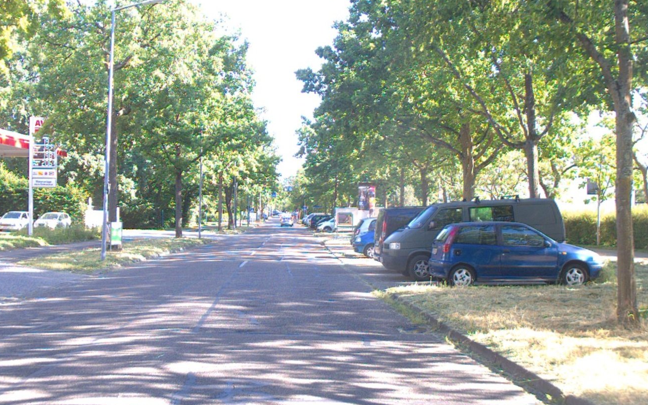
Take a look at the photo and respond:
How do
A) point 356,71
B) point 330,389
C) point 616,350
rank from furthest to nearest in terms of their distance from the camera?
point 356,71, point 616,350, point 330,389

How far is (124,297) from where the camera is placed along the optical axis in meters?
16.4

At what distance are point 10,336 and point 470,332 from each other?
6.42 m

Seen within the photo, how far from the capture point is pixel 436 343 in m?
10.5

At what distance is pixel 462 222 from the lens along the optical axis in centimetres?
1821

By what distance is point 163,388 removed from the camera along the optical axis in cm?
713

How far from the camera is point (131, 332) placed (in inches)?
434

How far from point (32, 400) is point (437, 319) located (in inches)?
272

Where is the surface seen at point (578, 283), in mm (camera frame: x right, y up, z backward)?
(5327, -1629, -17095)

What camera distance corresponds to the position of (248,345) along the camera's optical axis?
31.9 feet

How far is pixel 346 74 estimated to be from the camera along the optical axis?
44850mm

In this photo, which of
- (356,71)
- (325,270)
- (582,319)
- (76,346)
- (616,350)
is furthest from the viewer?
(356,71)

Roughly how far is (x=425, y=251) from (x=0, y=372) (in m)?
13.5

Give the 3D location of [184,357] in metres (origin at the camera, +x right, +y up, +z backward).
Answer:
(-1.54, -1.63, -8.77)

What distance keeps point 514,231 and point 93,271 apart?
13608 mm

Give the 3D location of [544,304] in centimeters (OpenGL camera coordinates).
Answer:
(371, -165, -1372)

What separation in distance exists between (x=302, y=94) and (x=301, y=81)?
938mm

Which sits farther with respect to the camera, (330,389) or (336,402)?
(330,389)

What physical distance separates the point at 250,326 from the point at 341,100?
100 ft

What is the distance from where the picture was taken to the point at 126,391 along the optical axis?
693 centimetres

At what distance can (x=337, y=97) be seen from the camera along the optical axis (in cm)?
4275

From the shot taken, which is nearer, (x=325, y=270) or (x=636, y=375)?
(x=636, y=375)

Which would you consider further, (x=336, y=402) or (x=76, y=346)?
(x=76, y=346)
